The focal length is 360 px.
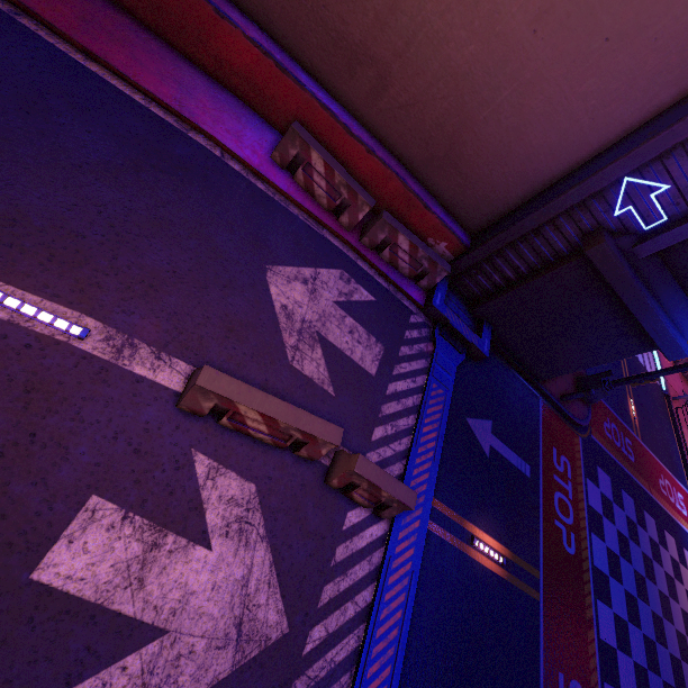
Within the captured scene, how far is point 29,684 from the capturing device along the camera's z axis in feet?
12.1

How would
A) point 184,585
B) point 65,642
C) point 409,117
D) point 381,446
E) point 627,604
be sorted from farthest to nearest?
point 627,604, point 409,117, point 381,446, point 184,585, point 65,642

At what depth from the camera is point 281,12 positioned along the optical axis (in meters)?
7.38

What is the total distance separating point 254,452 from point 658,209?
9.75m

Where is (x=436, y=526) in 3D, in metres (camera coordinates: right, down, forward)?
(1.97, 3.87, 7.61)

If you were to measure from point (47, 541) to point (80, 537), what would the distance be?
301 millimetres

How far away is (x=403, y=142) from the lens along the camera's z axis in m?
8.89

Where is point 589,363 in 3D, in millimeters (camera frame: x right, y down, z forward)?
(7592, 612, 11012)

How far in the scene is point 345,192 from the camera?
334 inches

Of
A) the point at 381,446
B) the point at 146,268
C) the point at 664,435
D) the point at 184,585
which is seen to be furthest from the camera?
the point at 664,435

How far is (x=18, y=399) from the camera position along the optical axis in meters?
4.40

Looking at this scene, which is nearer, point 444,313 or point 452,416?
point 452,416

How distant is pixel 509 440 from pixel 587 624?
5059 millimetres

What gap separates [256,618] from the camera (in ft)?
16.6

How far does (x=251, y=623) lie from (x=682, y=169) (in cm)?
1116

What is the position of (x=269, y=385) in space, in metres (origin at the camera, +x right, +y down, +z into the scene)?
(-1.33, 0.74, 6.45)

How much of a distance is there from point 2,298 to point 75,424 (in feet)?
5.99

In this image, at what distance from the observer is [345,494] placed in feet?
21.3

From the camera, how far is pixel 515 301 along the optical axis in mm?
10284

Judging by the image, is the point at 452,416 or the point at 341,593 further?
the point at 452,416

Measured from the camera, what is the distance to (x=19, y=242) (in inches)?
195

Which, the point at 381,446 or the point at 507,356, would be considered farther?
the point at 507,356

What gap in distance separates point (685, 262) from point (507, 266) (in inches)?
152
